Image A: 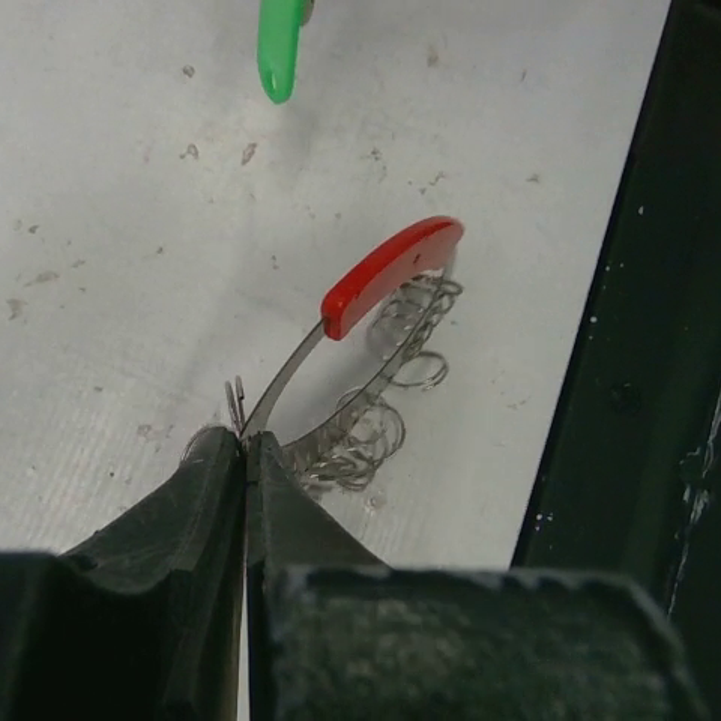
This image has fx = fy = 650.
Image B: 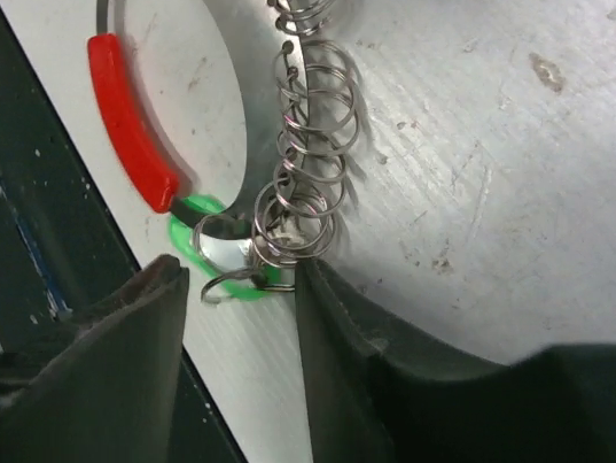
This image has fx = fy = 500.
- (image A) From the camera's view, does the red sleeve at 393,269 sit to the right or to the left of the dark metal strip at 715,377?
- left
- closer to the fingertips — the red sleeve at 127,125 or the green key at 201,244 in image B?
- the green key
